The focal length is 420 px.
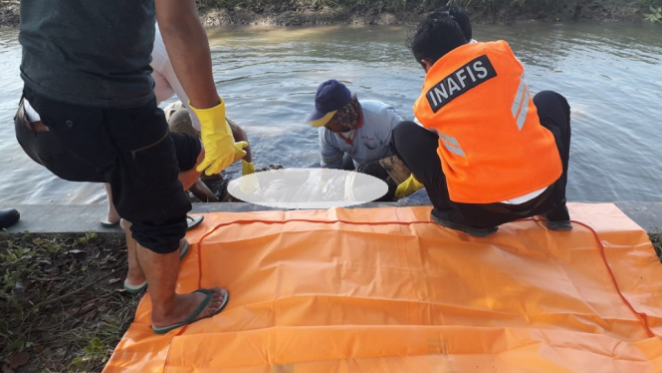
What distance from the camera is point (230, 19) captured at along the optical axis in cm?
1116

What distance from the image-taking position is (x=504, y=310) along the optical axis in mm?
1789

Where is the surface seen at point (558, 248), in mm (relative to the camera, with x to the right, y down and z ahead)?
(1145, 313, 2125)

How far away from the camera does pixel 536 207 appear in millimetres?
2010

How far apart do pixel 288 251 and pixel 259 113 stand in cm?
372

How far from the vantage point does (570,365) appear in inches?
57.6

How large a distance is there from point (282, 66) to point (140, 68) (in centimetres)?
625

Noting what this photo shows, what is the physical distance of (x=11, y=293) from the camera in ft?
6.29

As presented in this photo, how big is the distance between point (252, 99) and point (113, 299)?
4356mm

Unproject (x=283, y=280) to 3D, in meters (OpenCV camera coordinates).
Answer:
(-0.21, 0.42, 1.89)

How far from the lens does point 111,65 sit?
1271 millimetres

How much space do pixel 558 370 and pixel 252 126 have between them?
4289 mm

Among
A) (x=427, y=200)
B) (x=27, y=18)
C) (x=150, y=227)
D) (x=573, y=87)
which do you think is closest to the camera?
(x=27, y=18)

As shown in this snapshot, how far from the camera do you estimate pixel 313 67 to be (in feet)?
23.9

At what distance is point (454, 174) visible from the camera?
2010mm

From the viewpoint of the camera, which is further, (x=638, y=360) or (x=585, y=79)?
(x=585, y=79)

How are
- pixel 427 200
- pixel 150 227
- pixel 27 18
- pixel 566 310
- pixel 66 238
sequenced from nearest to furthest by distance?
pixel 27 18
pixel 150 227
pixel 566 310
pixel 66 238
pixel 427 200

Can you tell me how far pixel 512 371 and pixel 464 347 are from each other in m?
0.17

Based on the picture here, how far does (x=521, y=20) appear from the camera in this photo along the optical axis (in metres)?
10.8

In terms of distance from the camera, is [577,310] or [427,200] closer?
[577,310]

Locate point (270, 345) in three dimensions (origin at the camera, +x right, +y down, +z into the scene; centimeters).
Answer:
(-23, 59, 157)

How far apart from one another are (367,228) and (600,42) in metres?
8.80

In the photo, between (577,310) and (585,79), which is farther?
(585,79)
